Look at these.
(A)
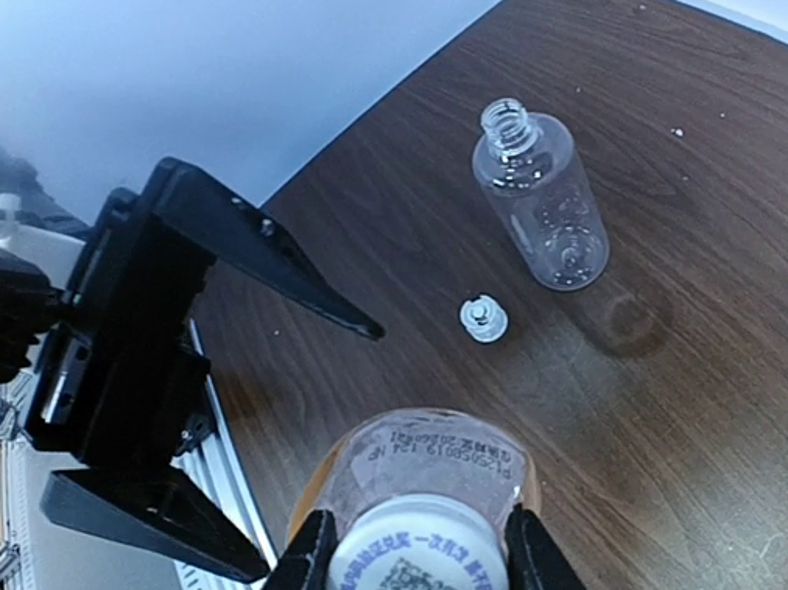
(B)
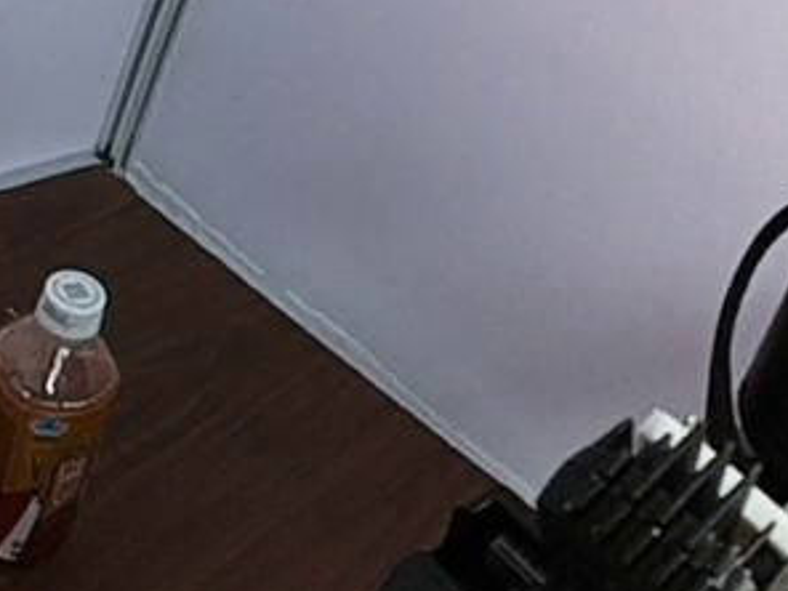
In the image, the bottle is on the left.
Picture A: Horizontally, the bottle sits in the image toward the right.
